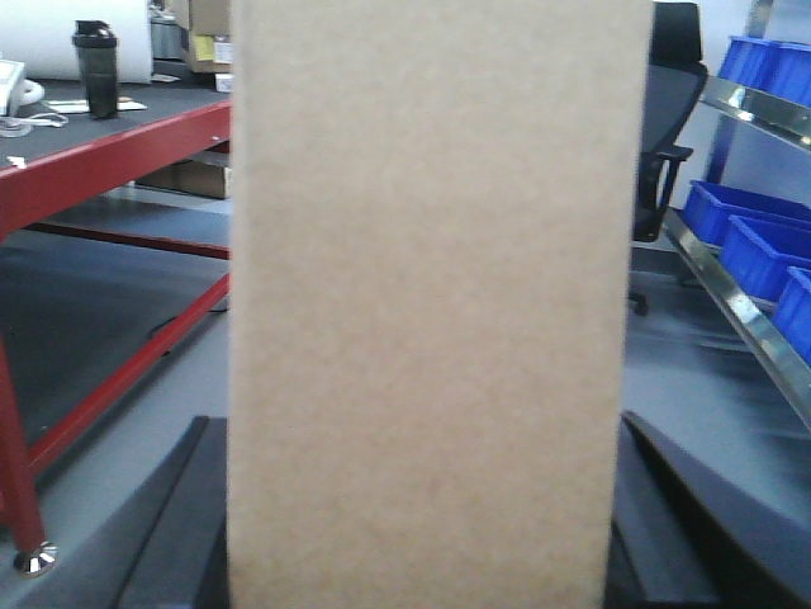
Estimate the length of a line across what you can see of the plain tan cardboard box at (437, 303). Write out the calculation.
Physical span: about 4.6 cm
Endpoints: (232, 302), (625, 305)
Span in pixels = sqrt((625 - 232)^2 + (305 - 302)^2) = 393 px
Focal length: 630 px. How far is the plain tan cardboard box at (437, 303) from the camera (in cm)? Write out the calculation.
Depth = focal length * physical span / span in pixels = 630 * 4.6 / 393 = 7.4 cm
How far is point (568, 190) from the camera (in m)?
0.07
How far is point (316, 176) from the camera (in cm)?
7.1
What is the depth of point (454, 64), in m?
0.07
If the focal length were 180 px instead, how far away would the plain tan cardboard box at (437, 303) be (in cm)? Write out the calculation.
Depth = focal length * physical span / span in pixels = 180 * 4.6 / 393 = 2.1 cm
